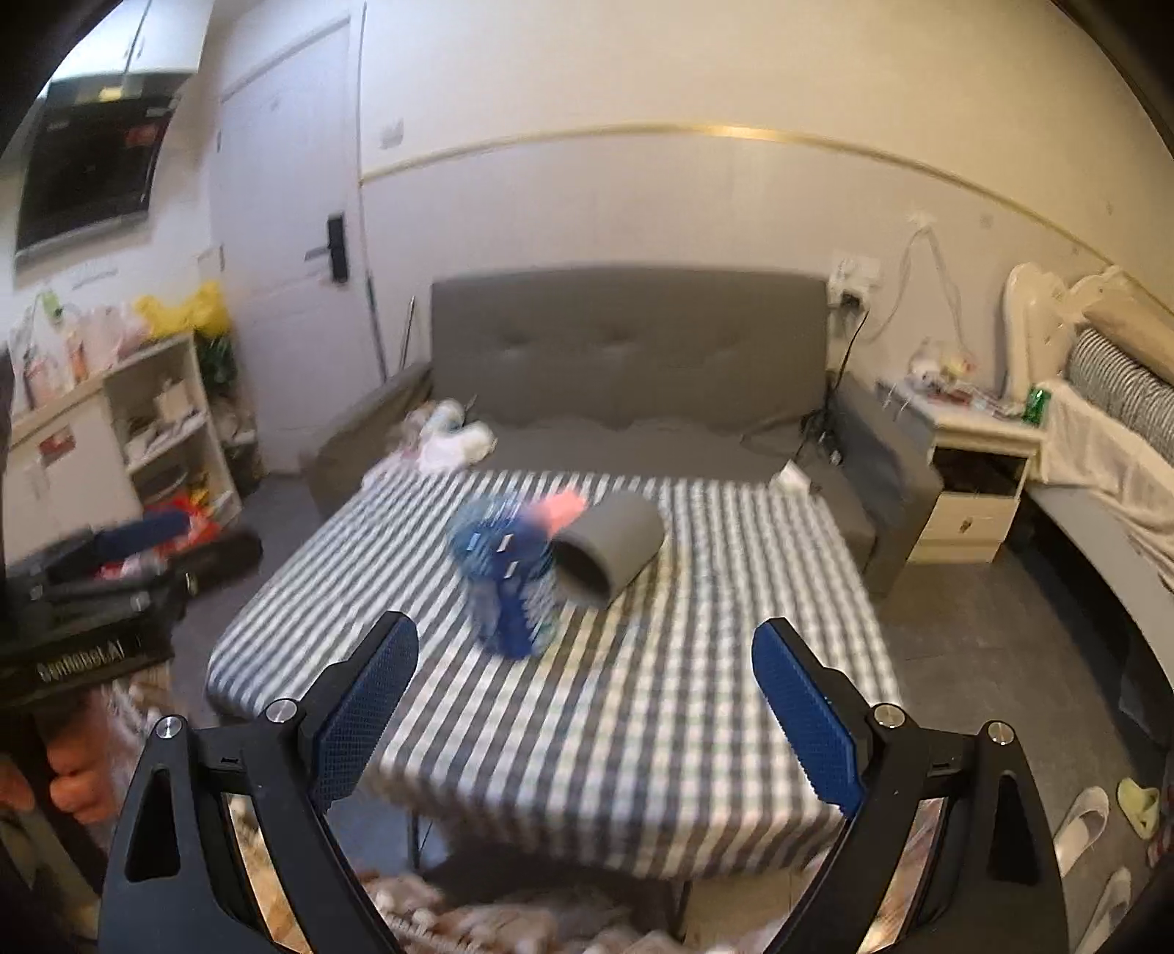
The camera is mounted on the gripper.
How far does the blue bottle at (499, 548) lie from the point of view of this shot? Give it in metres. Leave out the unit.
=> 0.275
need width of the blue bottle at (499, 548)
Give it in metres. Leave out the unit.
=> 0.059
